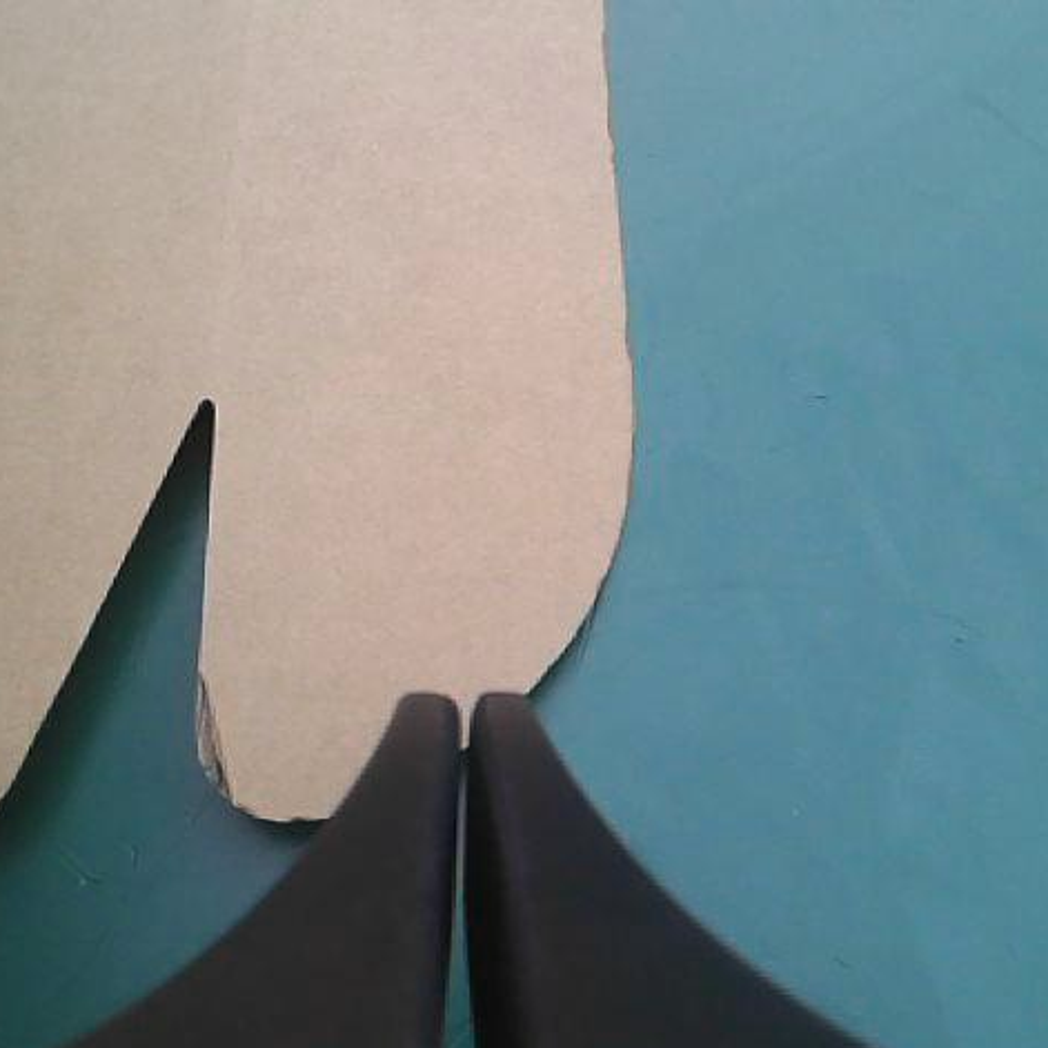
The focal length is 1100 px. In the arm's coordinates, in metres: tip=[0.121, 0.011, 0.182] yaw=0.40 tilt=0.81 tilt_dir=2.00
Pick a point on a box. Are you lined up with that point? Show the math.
Box: pixel (141, 243)
Going straight down, the gripper lands at: (465, 876)
Error right in the picture ≈ -0.084 m
Error up in the picture ≈ 0.153 m
Picture right, in the arm's axes = (cos(yaw), sin(yaw)) = (cos(0.40), sin(0.40)) = (0.921, 0.389)
Picture up, in the arm's axes = (-sin(yaw), cos(yaw)) = (-0.389, 0.921)
Move = error right × picture right + error up × picture up = -0.084 × (0.921, 0.389) + 0.153 × (-0.389, 0.921) = (-0.137, 0.108) m
Target = tip + move = (0.121, 0.011) + (-0.137, 0.108) = (-0.016, 0.119) m
Distance to move = √((-0.137)² + 0.108²) = 0.174 m
Lined up (within 0.02 m)? 0.174 ≥ 0.02, so no
